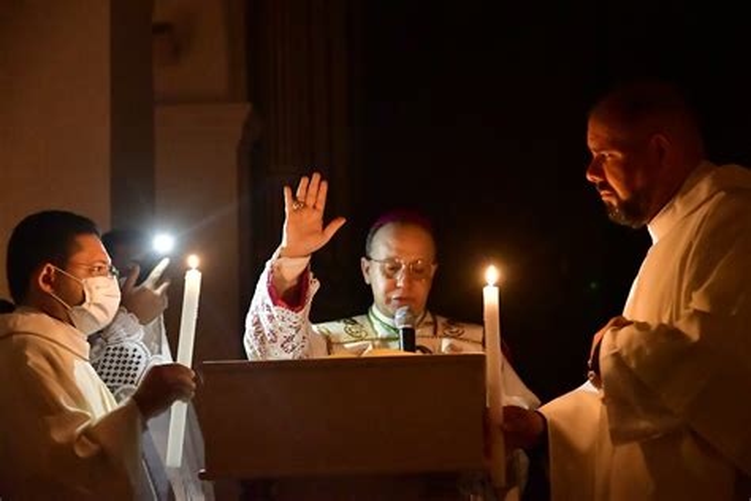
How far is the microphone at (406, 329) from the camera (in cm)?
795.1
